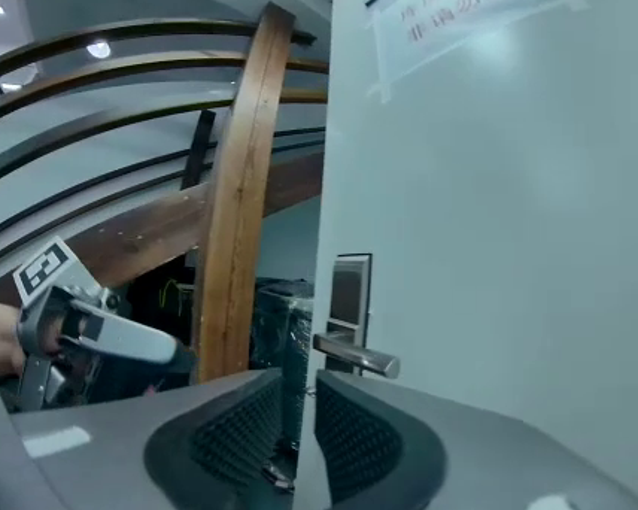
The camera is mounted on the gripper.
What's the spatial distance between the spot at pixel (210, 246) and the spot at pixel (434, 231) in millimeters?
543
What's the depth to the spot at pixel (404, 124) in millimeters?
306
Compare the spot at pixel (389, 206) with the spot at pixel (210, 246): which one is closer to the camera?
spot at pixel (389, 206)
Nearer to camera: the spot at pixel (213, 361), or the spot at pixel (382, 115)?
spot at pixel (382, 115)
